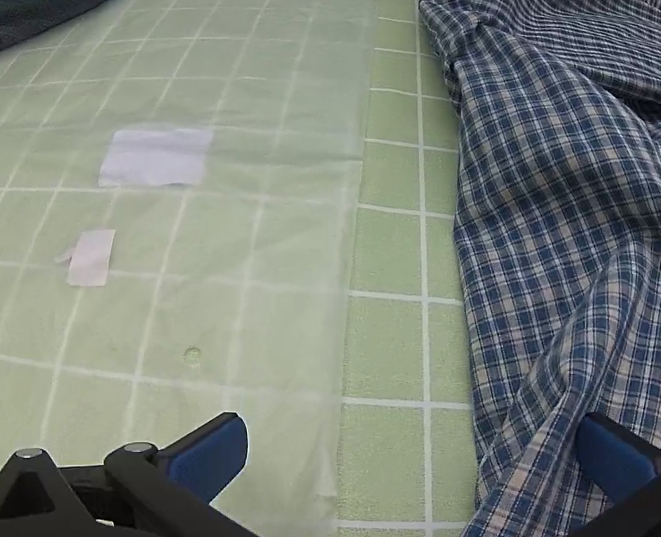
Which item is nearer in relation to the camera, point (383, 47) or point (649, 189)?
point (649, 189)

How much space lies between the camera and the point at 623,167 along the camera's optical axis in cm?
17.5

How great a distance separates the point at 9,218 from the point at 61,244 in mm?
45

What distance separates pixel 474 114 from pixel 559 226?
7.3 cm

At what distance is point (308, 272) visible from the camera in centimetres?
21.2

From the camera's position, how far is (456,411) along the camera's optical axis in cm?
18.2

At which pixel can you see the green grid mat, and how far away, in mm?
[399, 241], 225 mm

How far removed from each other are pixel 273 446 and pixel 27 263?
0.482 ft

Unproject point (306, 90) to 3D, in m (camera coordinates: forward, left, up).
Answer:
(0.280, 0.017, 0.103)

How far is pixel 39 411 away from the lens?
17.3cm

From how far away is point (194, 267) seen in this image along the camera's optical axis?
0.694 feet

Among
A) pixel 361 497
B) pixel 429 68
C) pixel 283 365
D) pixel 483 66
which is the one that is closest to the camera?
pixel 361 497

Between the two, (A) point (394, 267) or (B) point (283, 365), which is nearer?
(B) point (283, 365)

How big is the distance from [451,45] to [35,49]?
305 millimetres

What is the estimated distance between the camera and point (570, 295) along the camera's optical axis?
0.19 meters

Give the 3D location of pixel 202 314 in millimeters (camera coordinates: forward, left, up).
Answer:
(200, 52, -18)

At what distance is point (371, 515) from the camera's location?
0.524 feet

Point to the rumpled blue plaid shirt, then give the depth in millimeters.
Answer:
(580, 187), 191 millimeters

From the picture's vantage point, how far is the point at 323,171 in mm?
244
